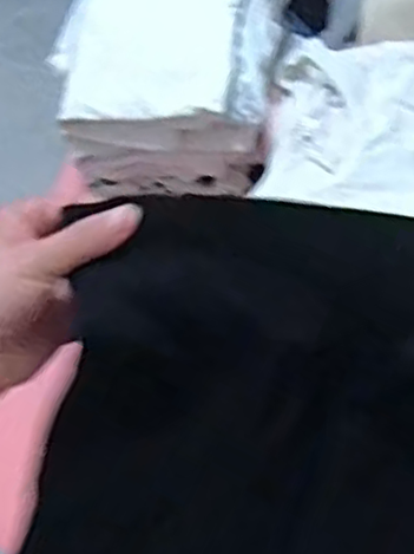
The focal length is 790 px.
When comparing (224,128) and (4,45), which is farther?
(4,45)

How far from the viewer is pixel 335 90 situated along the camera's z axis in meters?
0.788

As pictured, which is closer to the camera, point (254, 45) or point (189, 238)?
point (189, 238)

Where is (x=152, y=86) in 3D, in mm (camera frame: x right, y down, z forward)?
(-50, -175, 728)

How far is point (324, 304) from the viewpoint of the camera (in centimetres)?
38.6

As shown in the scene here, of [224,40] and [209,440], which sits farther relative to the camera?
[224,40]

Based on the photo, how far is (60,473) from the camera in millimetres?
405

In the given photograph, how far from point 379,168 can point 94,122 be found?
0.873 ft

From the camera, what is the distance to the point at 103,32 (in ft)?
2.570

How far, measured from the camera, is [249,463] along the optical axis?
40.5 cm

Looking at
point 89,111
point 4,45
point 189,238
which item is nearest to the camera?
point 189,238

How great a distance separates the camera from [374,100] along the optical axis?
0.776m

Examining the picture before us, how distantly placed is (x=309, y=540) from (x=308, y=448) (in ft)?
0.153

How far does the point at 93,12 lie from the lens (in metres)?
0.798

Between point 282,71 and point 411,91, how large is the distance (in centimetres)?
13.5

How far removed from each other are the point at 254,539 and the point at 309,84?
1.705ft

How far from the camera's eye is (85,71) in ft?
2.474

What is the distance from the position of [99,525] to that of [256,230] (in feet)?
0.566

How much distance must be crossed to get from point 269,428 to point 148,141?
16.22 inches

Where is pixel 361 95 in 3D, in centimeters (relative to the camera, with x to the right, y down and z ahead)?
(15.5, -18.2, 78.1)

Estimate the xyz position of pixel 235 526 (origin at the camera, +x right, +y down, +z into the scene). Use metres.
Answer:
(0.015, 0.129, 0.407)

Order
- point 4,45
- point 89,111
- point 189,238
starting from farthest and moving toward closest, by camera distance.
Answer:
point 4,45, point 89,111, point 189,238

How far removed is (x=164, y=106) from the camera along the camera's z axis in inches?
28.07
